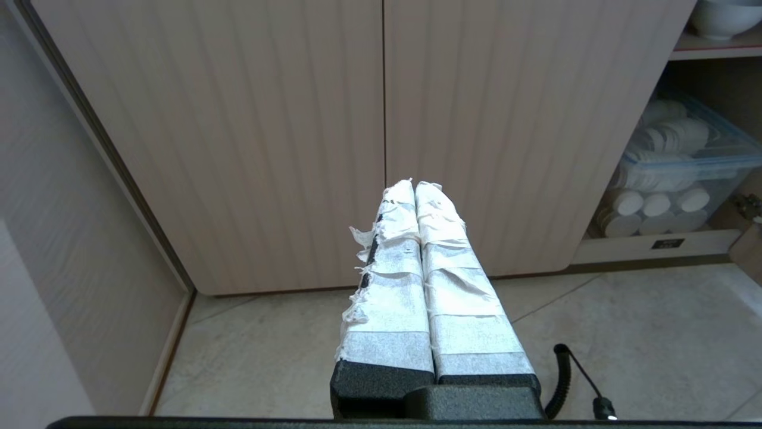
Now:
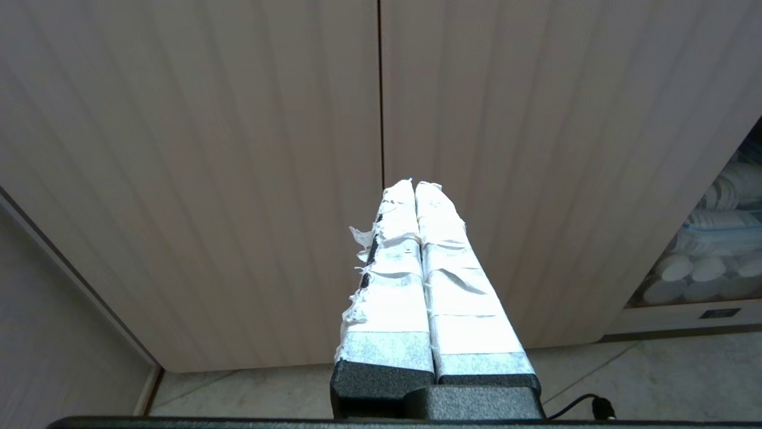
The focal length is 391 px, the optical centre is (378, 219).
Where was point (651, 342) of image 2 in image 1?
[613, 273]
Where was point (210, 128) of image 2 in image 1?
[254, 58]
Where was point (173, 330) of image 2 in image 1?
[208, 249]
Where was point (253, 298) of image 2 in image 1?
[276, 217]
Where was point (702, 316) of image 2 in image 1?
[653, 246]
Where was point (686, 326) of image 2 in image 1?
[641, 256]
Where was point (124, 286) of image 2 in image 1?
[173, 204]
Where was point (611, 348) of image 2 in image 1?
[579, 278]
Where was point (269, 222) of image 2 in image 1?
[294, 142]
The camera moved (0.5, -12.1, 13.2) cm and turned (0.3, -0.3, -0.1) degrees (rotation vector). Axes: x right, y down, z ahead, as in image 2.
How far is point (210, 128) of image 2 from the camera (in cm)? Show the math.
Match in image 1: (254, 58)
Lens distortion: small
Corrected for the turn = (254, 58) rotated by (-0.3, 0.3, 0.1) degrees = (257, 60)
Disparity in y = 60 - 128 = -68 px
Pixels from centre = 60 - 219 = -159 px
Depth = (focal length × move down - pixels from centre × move ahead) / disparity = (391 × (-12.1) - (-159) × 13.2) / (-68) = (-4731.1 - (-2098.8)) / (-68) = -2632.3 / (-68) = 38.7 cm
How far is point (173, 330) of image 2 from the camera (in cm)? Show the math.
Match in image 1: (208, 249)
Lens distortion: small
Corrected for the turn = (208, 249) rotated by (-0.3, 0.3, 0.1) degrees = (210, 251)
Disparity in y = 251 - 330 = -79 px
Pixels from centre = 251 - 219 = 32 px
Depth = (focal length × move down - pixels from centre × move ahead) / disparity = (391 × (-12.1) - 32 × 13.2) / (-79) = (-4731.1 - 422.4) / (-79) = -5153.5 / (-79) = 65.2 cm
